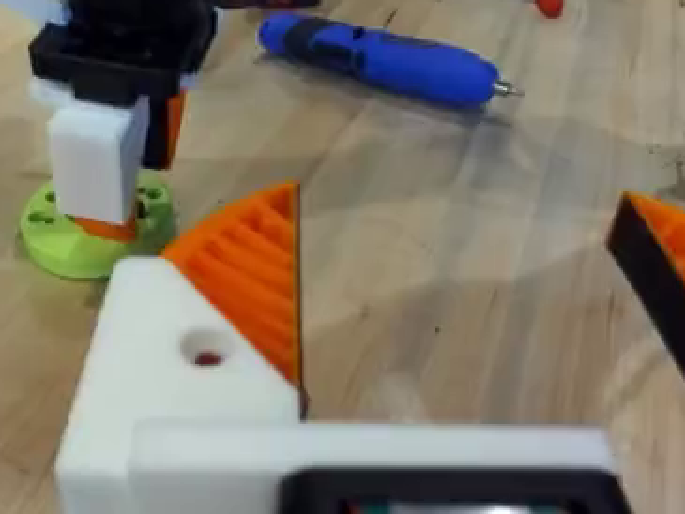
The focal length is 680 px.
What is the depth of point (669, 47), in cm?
65.1
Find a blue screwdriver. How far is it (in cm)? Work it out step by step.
Position in the image: (436, 72)
Edge pixels: (259, 28), (520, 93)
Span in the image = sqrt((520 - 259)^2 + (93 - 28)^2) = 269 px
Physical span ≈ 22.7 cm
Depth = focal length * physical span / span in the image = 680 * 22.7 / 269 = 57.4 cm
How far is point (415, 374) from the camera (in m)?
0.345
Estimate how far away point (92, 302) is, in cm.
37.5
